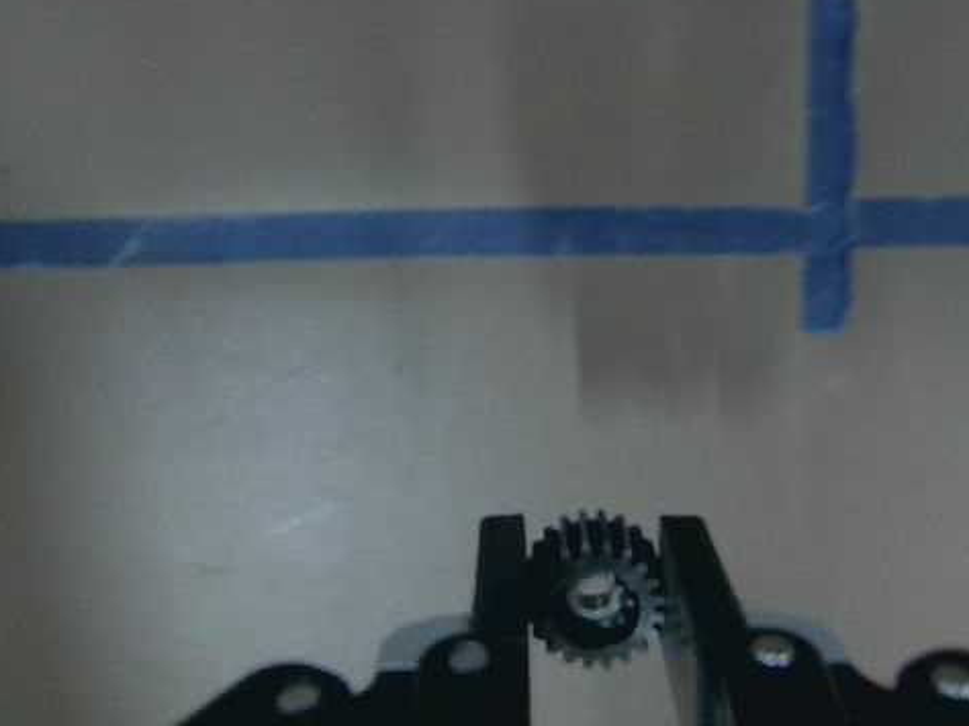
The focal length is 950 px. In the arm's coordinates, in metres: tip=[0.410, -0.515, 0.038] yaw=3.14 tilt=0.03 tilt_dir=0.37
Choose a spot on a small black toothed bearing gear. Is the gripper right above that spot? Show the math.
Small black toothed bearing gear: at (602, 604)
Going straight down, the gripper lands at: (591, 577)
Offset right in the picture ≈ 0.001 m
Offset up in the picture ≈ -0.001 m
Picture right, in the arm's axes = (cos(yaw), sin(yaw)) = (cos(3.14), sin(3.14)) = (-1.000, 0.002)
Picture up, in the arm's axes = (-sin(yaw), cos(yaw)) = (-0.002, -1.000)
Move = offset right · picture right + offset up · picture up = 0.001 · (-1.000, 0.002) + (-0.001) · (-0.002, -1.000) = (-0.001, 0.001) m
New position = tip + move = (0.410, -0.515) + (-0.001, 0.001) = (0.409, -0.514) m
Distance to move = √((-0.001)² + 0.001²) = 0.001 m
Lined up (within 0.02 m)? 0.001 < 0.02, so yes
